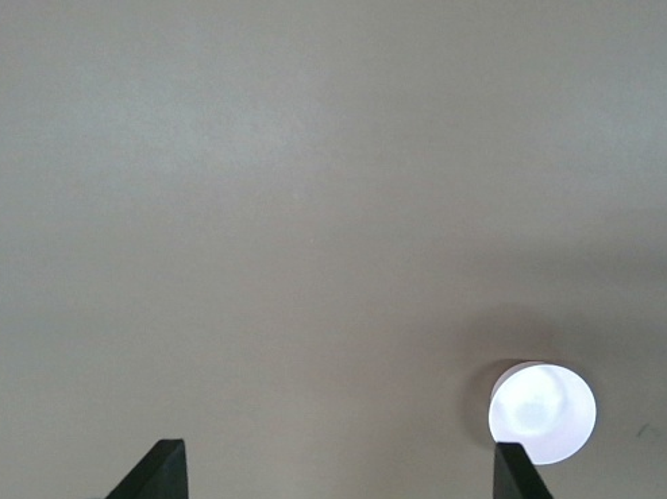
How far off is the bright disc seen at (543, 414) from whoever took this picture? 59.1 centimetres
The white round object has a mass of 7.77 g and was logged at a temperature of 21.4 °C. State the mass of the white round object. The white round object has a mass of 7.77 g.
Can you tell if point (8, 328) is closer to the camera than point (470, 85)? no
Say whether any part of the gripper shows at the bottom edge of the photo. Yes, it does.
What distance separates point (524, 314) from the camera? 58.4 centimetres
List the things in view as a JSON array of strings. ["white round object", "two black gripper fingers", "plain grey-beige surface"]
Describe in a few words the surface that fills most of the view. A plain, smooth grey-beige surface.
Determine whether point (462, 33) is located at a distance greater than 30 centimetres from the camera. yes
